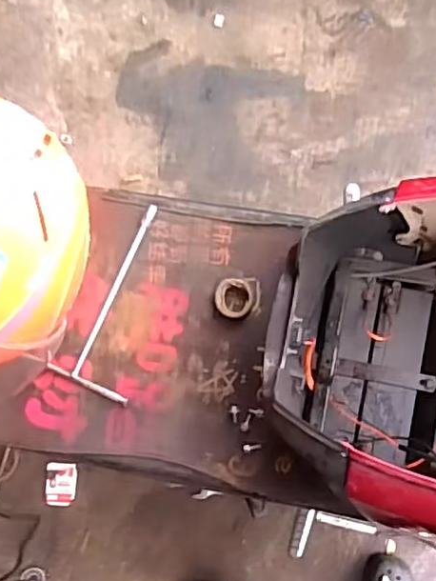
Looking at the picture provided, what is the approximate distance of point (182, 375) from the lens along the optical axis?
0.861 m

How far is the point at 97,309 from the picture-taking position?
91.7 cm

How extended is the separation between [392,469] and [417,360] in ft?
1.049

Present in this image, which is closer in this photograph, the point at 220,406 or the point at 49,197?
the point at 49,197

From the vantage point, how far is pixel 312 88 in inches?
55.41

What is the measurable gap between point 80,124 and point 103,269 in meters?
0.621

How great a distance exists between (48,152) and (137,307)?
0.984 feet

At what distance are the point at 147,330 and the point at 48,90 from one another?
764 millimetres

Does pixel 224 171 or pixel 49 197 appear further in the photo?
pixel 224 171

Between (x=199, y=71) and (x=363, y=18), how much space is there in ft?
1.206

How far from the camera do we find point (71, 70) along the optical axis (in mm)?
1480

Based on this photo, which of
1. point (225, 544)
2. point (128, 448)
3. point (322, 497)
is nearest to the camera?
point (322, 497)

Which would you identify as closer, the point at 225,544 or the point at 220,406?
the point at 220,406

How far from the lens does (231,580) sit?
1.111 metres

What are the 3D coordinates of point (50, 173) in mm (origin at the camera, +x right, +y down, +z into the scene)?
(-144, -95, 627)

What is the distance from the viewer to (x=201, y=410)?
2.752 ft

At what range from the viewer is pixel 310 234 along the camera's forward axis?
2.277ft

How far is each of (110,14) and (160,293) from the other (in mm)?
856

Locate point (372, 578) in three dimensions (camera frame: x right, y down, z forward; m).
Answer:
(0.283, 0.535, 1.038)

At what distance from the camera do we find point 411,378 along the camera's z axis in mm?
841

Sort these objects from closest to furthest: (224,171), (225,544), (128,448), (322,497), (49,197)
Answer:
(49,197) < (322,497) < (128,448) < (225,544) < (224,171)

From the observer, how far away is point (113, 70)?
149.0 cm

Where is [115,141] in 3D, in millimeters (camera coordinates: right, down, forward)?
(-199, -289, 1440)
